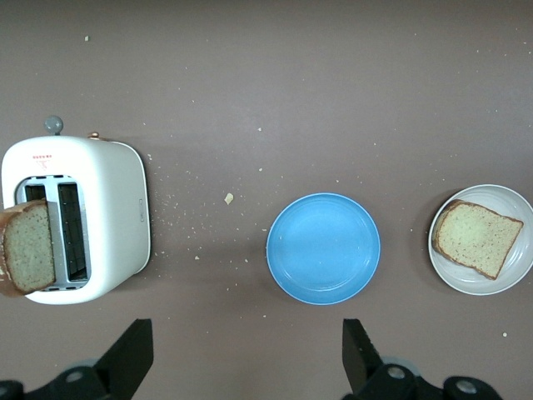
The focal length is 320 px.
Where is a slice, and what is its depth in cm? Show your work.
Position in the image: (27, 257)
Edge pixels: (27, 202), (27, 293)
Size in pixels = 293 - 202 = 91 px
Physical size ≈ 10.6 cm
Distance = focal length · physical size / size in pixels = 320 · 10.6 / 91 = 37.3 cm
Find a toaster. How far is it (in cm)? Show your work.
Position in the image: (89, 178)
Edge pixels: (68, 136), (86, 301)
Size in pixels = √((86 - 68)² + (301 - 136)²) = 166 px
Physical size ≈ 21.4 cm
Distance = focal length · physical size / size in pixels = 320 · 21.4 / 166 = 41.3 cm
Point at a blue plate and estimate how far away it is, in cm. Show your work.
Position in the image: (322, 242)
Edge pixels: (266, 249), (380, 249)
Size in pixels = 380 - 266 = 114 px
Physical size ≈ 19.8 cm
Distance = focal length · physical size / size in pixels = 320 · 19.8 / 114 = 55.6 cm
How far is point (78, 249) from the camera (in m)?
0.451
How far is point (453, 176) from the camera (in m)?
0.576
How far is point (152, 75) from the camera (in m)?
0.549
